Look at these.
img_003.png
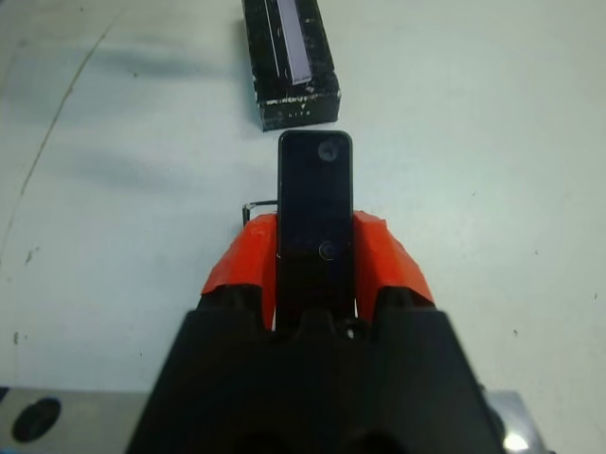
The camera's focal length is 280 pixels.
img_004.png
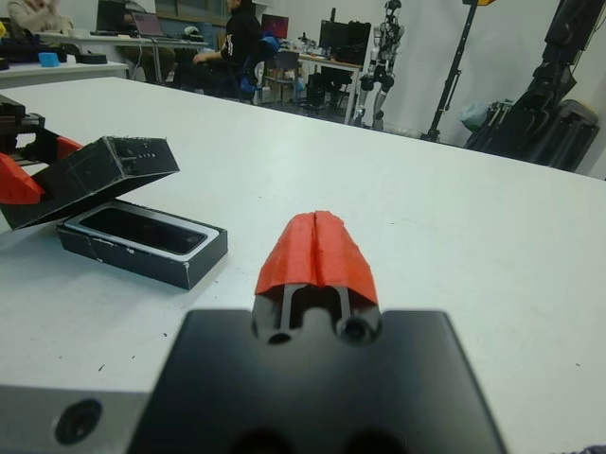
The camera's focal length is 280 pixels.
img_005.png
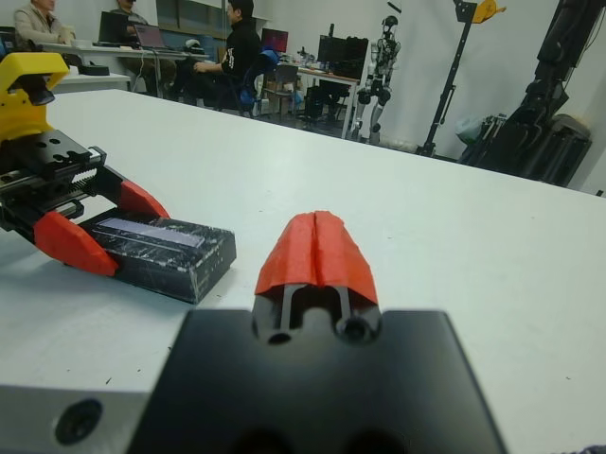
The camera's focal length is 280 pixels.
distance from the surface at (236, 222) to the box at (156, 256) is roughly eleven centimetres
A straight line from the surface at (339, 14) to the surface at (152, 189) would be three hundred sixty-five centimetres long.
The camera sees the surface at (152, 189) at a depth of thirty-two centimetres.
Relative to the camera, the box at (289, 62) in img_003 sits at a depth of eighteen centimetres.
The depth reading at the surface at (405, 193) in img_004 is thirty-seven centimetres.
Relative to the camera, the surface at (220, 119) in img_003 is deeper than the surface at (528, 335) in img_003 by four centimetres.
